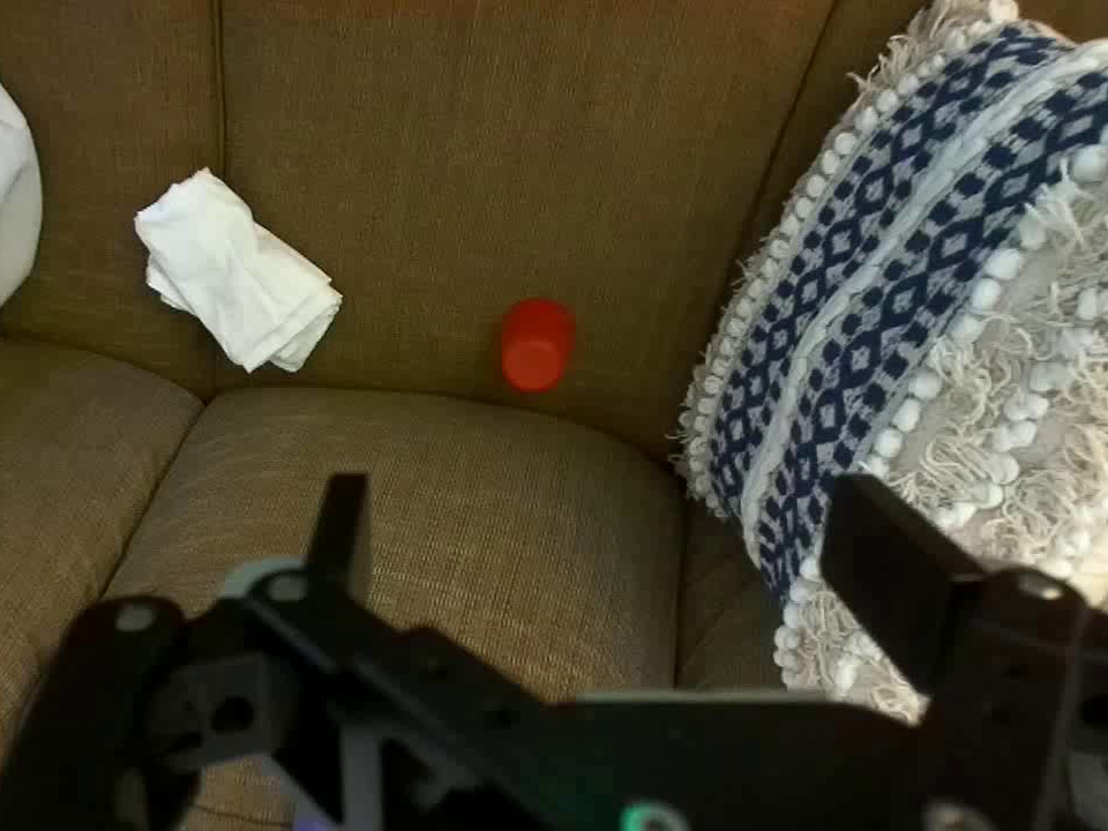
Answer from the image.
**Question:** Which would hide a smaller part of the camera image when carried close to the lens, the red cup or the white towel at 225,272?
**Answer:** the red cup

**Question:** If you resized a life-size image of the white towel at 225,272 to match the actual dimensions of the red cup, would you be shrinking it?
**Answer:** yes

